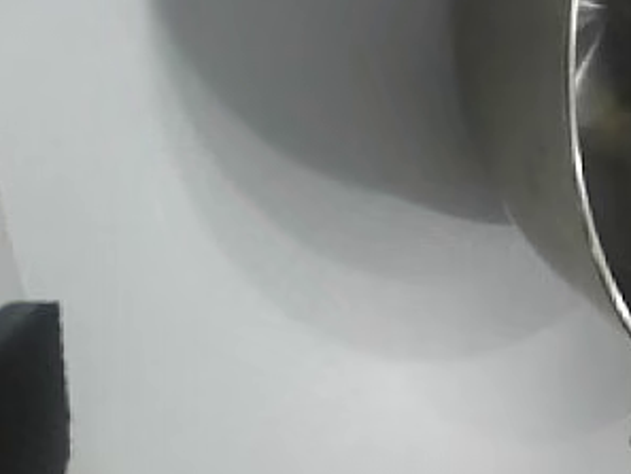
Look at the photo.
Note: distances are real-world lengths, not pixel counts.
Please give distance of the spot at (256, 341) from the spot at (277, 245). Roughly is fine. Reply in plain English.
The real-world distance between the spot at (256, 341) and the spot at (277, 245) is approximately 3 cm.
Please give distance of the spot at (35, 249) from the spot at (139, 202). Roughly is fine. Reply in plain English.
The real-world distance between the spot at (35, 249) and the spot at (139, 202) is approximately 3 cm.
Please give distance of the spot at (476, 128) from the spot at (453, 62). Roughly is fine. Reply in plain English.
The real-world distance between the spot at (476, 128) and the spot at (453, 62) is approximately 3 cm.
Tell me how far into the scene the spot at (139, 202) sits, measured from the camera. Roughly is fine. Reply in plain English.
The depth of the spot at (139, 202) is 29 cm.
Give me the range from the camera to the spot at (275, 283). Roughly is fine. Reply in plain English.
Looking through the camera, the spot at (275, 283) is about 32 cm away.
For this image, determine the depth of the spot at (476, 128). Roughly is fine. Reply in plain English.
Measured from the camera, the spot at (476, 128) is 32 cm away.
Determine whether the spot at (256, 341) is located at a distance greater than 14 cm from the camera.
Yes
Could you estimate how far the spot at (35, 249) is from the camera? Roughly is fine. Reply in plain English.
Seen from the camera, the spot at (35, 249) lies at a depth of 28 cm.
